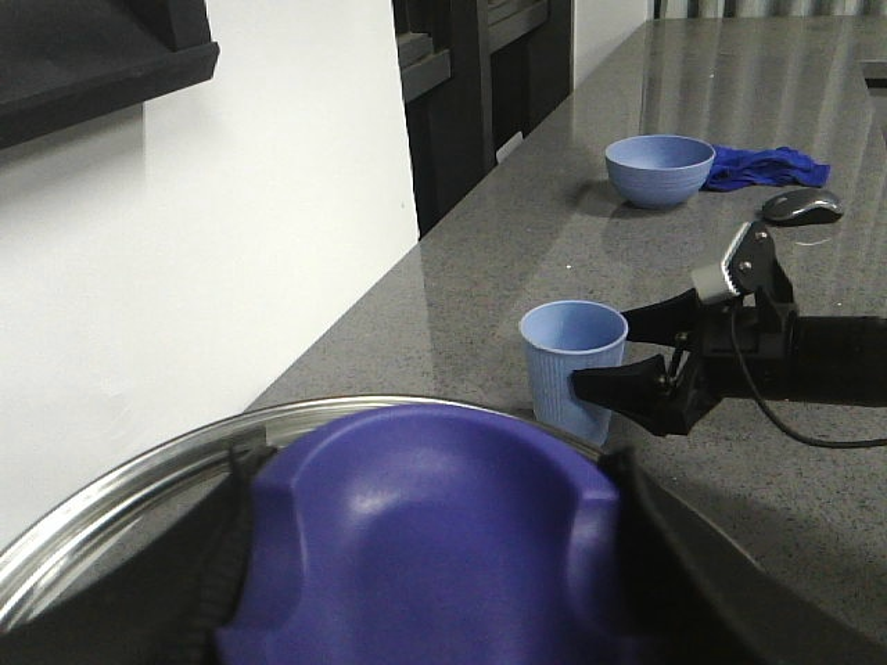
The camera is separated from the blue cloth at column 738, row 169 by 96.6 centimetres.
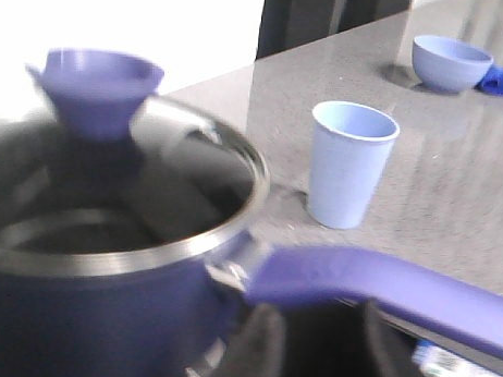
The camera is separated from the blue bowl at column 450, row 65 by 90.3 centimetres.
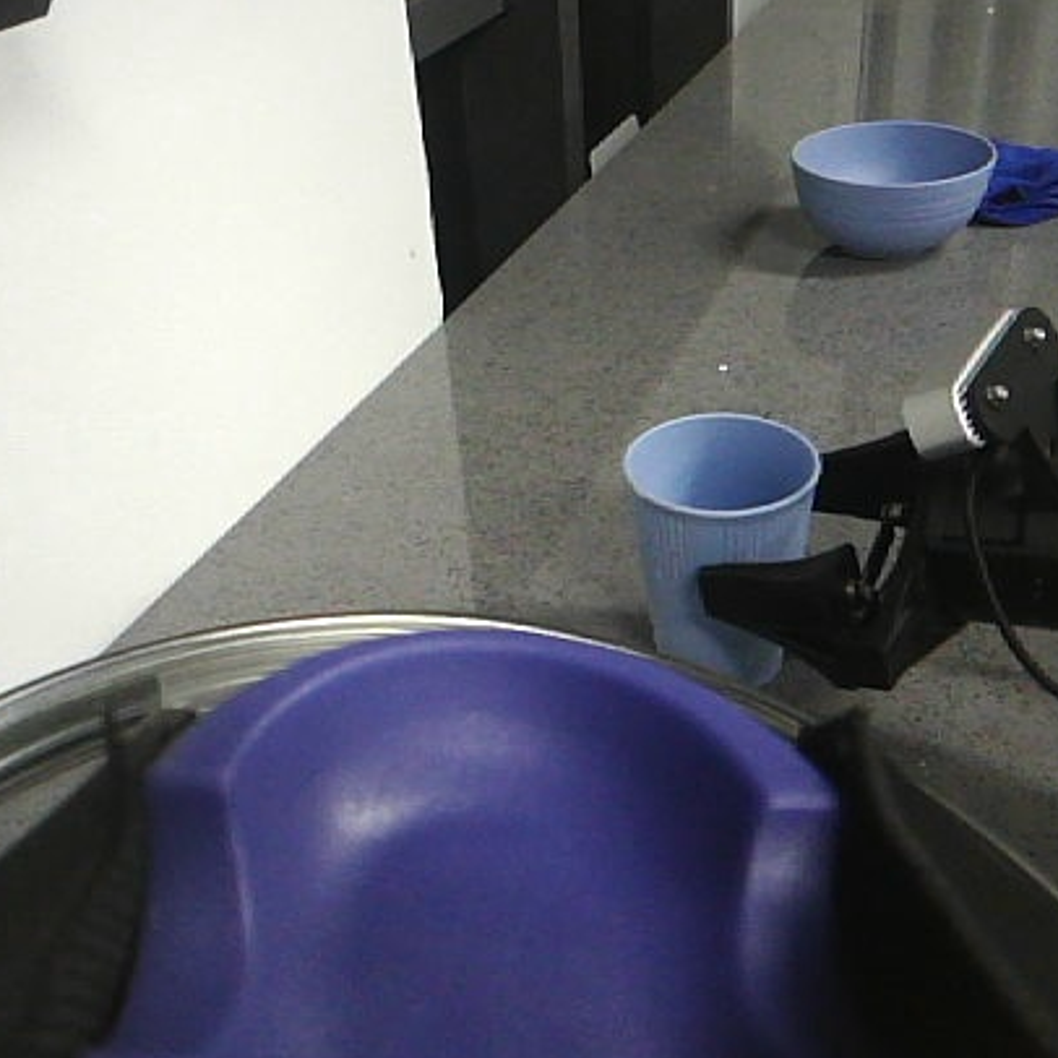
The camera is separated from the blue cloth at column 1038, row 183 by 97.5 centimetres.
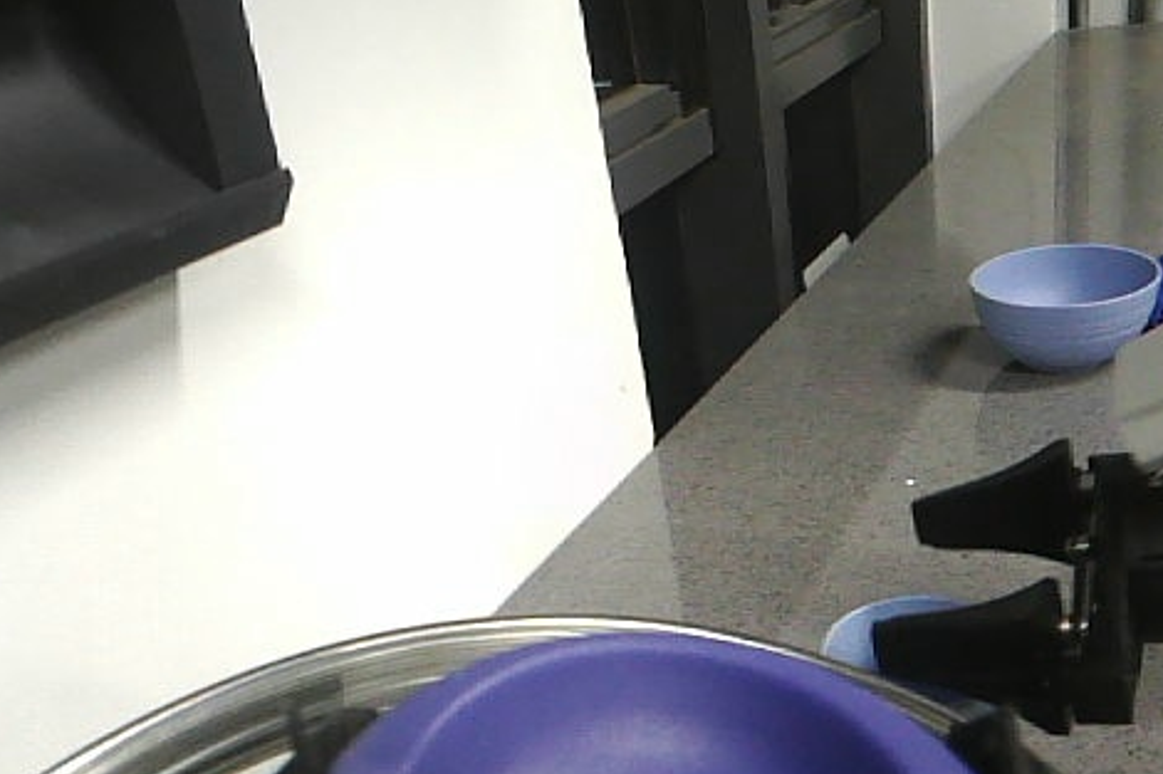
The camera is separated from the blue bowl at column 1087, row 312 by 88.9 centimetres.
